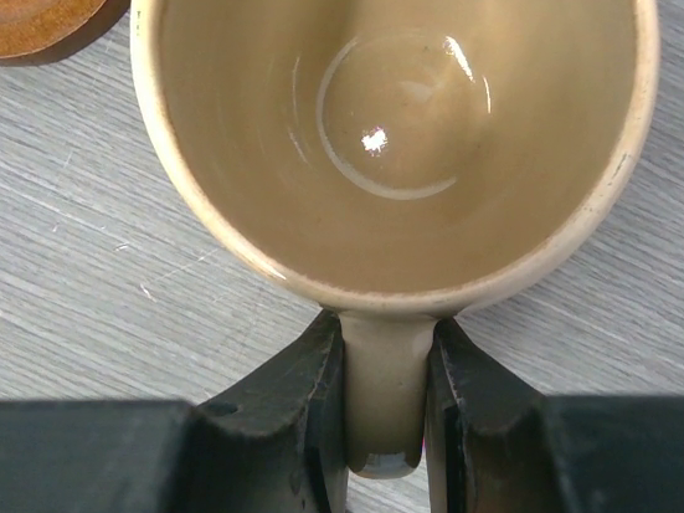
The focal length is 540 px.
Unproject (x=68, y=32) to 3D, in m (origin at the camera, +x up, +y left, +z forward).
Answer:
(0.073, 0.088, 0.182)

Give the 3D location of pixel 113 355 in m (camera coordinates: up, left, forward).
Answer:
(-0.036, 0.083, 0.206)

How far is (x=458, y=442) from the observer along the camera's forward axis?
0.238 ft

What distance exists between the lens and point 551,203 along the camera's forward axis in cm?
10.5

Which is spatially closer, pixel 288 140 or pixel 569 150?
pixel 569 150

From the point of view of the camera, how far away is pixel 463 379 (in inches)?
3.46

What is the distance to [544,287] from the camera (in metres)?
0.180

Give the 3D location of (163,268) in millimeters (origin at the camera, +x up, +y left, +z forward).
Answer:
(-4, 63, 199)

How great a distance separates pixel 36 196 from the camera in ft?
0.664

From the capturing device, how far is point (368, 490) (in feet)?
0.652

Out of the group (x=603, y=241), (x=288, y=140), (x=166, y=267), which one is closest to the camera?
(x=288, y=140)

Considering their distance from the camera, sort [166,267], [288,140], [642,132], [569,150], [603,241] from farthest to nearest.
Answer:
[166,267], [603,241], [288,140], [569,150], [642,132]

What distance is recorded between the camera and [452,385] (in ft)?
0.282

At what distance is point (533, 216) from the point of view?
10.8 centimetres

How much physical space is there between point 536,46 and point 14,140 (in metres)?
0.179

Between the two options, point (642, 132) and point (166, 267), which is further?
point (166, 267)

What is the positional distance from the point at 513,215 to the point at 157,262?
0.133m

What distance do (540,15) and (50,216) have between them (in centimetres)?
17.6

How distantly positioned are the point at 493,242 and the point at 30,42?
0.547ft

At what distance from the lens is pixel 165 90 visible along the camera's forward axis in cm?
9.6

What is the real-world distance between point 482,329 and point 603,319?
4.2 centimetres

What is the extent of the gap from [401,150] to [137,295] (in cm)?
10.9
